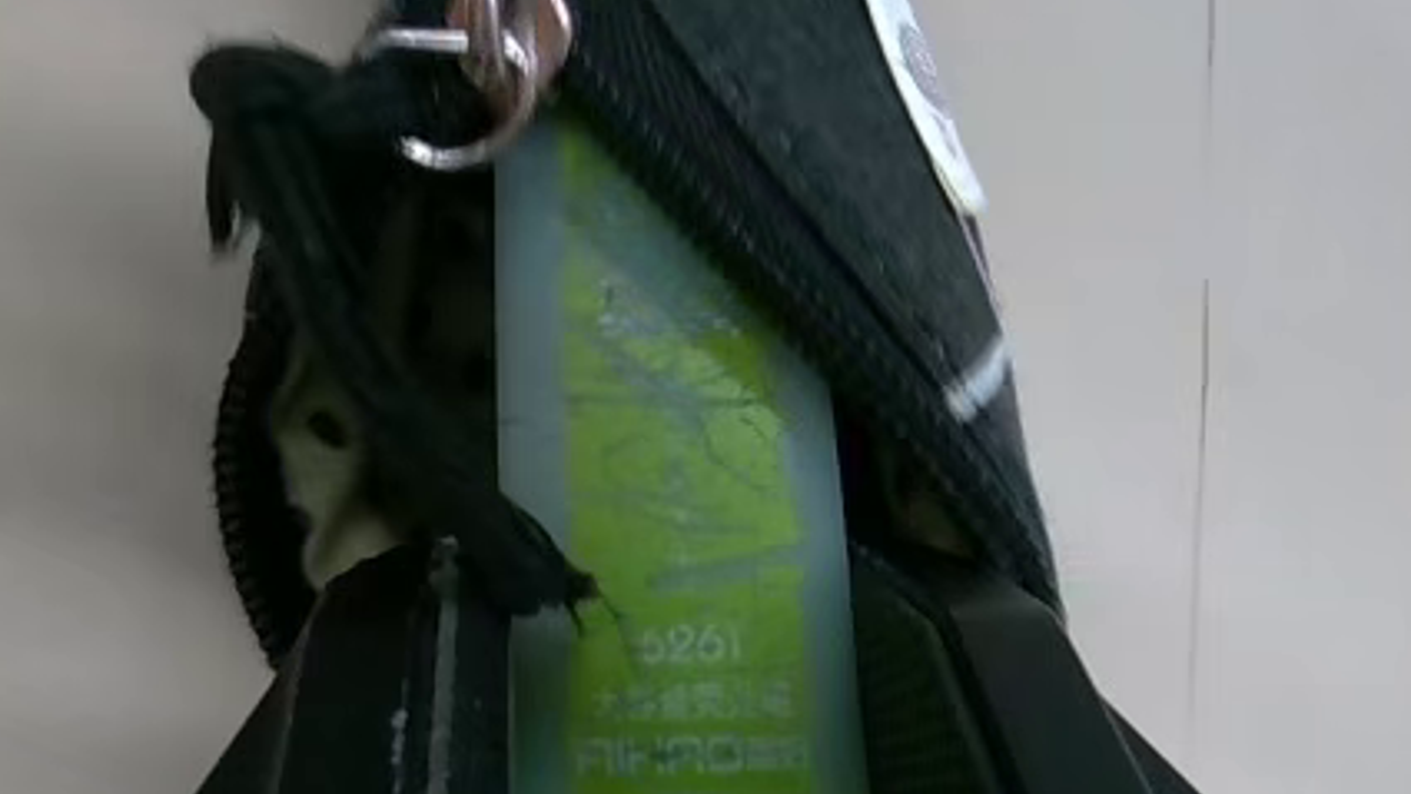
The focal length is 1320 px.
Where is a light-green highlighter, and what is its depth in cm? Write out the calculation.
Pixel: (675, 573)
Edges: (548, 529), (840, 518)
Apparent span = √((840 - 548)² + (529 - 518)²) = 292 px
Actual span ≈ 1.9 cm
Depth = focal length · actual span / apparent span = 1320 · 1.9 / 292 = 8.6 cm
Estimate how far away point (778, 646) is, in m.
0.084
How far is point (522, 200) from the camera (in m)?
0.091
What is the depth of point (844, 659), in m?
0.084
